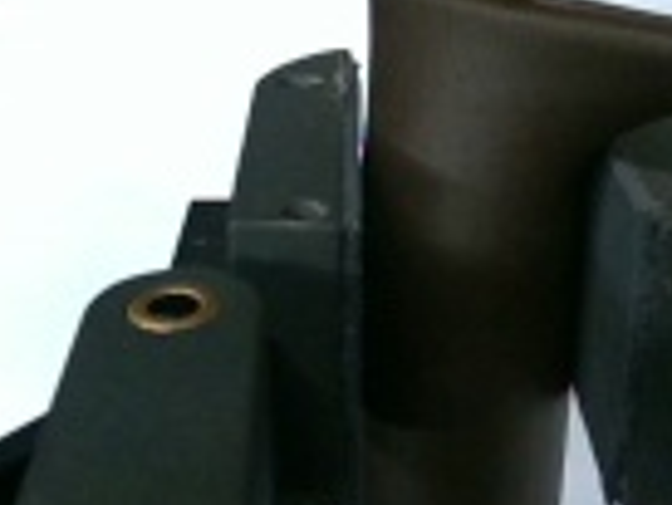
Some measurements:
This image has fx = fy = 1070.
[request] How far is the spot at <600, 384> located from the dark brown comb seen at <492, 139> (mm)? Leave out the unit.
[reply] 22
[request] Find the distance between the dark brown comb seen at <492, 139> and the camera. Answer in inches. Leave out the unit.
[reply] 3.5
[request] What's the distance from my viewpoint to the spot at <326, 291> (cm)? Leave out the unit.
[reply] 8.0
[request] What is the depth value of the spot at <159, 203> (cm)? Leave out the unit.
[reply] 30.6
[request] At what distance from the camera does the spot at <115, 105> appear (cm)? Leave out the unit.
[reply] 33.1
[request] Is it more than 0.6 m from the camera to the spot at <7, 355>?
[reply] no
